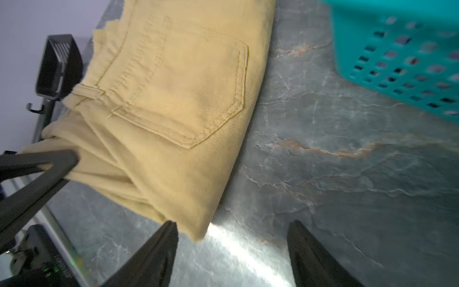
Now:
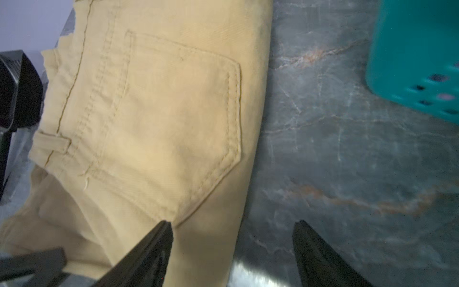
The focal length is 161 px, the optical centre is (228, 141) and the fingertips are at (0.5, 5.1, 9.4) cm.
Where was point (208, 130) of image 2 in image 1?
[221, 88]
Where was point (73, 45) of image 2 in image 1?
[120, 26]
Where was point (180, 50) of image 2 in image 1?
[205, 33]
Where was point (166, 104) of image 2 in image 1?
[191, 70]
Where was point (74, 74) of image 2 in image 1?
[119, 47]
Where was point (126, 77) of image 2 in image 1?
[162, 51]
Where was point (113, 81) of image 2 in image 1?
[151, 53]
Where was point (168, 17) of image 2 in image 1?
[198, 9]
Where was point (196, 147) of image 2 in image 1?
[212, 99]
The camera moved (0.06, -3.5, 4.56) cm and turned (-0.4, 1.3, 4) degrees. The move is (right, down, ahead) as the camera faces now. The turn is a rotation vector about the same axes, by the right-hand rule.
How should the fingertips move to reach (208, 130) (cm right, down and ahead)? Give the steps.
Same point in image 1: (221, 88)
Lens distortion: small, but non-square pixels can throw off triangulation
Depth by eye ≈ 11.3 cm
Right of the camera = (x - centre x) * depth / focal length = (208 - 228) * 11.3 / 161 = -1.4 cm
Down from the camera = (y - centre y) * depth / focal length = (130 - 141) * 11.3 / 161 = -0.8 cm
From the fingertips = (right, down, depth) - fingertips = (-1.4, -0.8, 11.3) - (0.5, 5.1, 9.4) = (-1.9, -5.9, 1.9) cm
Would closing now pinch that exact spot? no
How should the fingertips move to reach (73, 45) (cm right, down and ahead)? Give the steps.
Same point in image 1: (120, 26)
Lens distortion: small
Without the rotation = (120, 26) rotated by (0.4, -1.3, -4) degrees = (106, 31)
Shift in x = 106 - 73 = 33 px
Pixels from centre = 106 - 228 = -122 px
Depth = (focal length * move right - pixels from centre * move ahead) / shift = (161 * 0.06 - (-122) * 4.56) / 33 = (9.66 - (-556.32)) / 33 = 565.98 / 33 = 17.2 cm
Right of the camera ≈ -16.6 cm
Down from the camera ≈ -9.6 cm
From the fingertips = (right, down, depth) - fingertips = (-16.6, -9.6, 17.2) - (0.5, 5.1, 9.4) = (-17.1, -14.7, 7.8) cm
Would closing now pinch that exact spot? no
